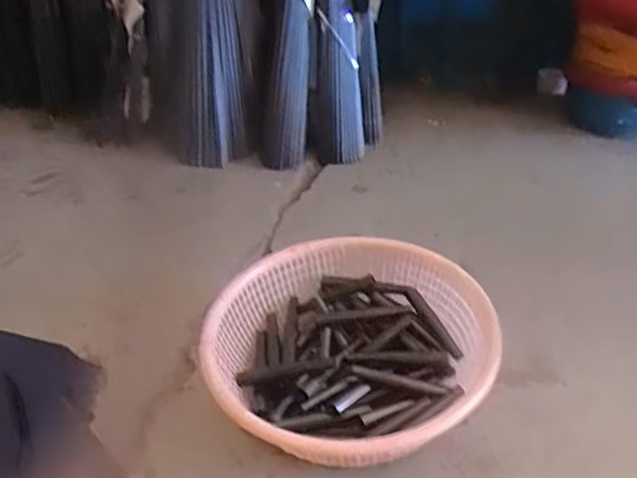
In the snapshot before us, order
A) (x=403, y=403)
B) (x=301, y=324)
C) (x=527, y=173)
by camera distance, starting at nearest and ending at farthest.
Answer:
(x=403, y=403) < (x=301, y=324) < (x=527, y=173)

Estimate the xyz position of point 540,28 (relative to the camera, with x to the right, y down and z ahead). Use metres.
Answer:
(0.638, -0.605, 1.789)

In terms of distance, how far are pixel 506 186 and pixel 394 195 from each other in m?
0.24

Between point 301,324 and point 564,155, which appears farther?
point 564,155

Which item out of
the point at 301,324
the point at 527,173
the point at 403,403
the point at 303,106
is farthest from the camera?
the point at 303,106

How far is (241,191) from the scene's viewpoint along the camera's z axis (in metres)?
1.41

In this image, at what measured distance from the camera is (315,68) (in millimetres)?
1534

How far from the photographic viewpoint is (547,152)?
1463mm

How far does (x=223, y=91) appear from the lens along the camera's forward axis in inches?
63.38

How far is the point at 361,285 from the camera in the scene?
40.32 inches

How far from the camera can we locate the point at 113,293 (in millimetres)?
1474

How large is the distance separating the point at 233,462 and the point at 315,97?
0.94 meters

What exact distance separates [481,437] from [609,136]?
91.4 cm

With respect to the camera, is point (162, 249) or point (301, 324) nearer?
point (301, 324)

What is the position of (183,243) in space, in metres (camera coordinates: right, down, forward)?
(-0.296, 0.010, 1.400)

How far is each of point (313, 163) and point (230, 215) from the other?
0.893 feet

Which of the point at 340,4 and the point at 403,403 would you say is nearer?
the point at 403,403

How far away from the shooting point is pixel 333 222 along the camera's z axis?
52.22 inches

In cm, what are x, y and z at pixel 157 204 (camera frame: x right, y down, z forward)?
(-37.1, -8.0, 147.2)

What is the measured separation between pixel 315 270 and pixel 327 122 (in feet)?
1.84

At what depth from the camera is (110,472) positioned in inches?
19.49

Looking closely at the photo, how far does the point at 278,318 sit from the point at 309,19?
0.79 m

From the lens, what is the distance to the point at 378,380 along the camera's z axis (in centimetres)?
90.1
